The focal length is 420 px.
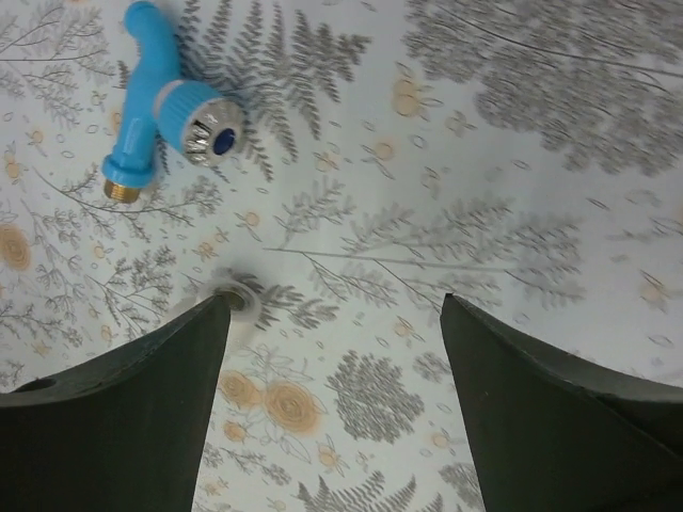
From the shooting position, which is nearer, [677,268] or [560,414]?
[560,414]

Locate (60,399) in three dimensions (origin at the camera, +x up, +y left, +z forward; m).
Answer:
(-0.022, 0.043, 0.063)

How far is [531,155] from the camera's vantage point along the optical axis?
0.609ft

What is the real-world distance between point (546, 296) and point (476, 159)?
7.4 cm

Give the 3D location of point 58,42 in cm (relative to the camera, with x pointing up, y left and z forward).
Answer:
(13.6, 17.8, 26.1)

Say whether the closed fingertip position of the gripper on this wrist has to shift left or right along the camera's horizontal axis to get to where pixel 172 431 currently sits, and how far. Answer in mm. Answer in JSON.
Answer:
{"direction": "left", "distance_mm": 38}

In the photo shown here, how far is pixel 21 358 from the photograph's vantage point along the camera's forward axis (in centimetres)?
37.5

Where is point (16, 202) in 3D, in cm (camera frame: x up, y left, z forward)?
(4.3, 24.8, 31.8)

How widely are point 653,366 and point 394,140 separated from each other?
0.530 ft

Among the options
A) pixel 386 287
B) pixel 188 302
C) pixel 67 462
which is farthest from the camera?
pixel 188 302

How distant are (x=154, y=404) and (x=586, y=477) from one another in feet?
0.273

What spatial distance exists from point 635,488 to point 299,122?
20.2 centimetres

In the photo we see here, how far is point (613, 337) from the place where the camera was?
0.195 metres

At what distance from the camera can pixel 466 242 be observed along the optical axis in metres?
0.207

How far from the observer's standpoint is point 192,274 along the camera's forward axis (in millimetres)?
275

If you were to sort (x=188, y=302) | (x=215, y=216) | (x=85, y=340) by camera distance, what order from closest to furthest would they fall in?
(x=215, y=216), (x=188, y=302), (x=85, y=340)

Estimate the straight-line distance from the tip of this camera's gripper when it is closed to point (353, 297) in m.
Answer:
0.089

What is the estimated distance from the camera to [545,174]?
0.186 metres

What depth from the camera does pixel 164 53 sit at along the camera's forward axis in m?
0.216

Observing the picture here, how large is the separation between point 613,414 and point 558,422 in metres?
0.016

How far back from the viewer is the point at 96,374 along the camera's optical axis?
8.1cm

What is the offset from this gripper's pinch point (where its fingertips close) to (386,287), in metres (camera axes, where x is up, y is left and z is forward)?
(0.001, -0.028, 0.079)

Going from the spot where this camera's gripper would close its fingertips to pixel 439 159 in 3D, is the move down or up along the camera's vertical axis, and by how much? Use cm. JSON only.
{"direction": "up", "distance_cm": 6.5}

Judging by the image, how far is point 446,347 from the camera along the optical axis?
146 millimetres

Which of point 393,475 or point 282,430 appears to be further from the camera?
point 282,430

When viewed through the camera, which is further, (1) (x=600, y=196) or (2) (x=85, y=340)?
(2) (x=85, y=340)

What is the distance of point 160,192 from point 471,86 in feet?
0.636
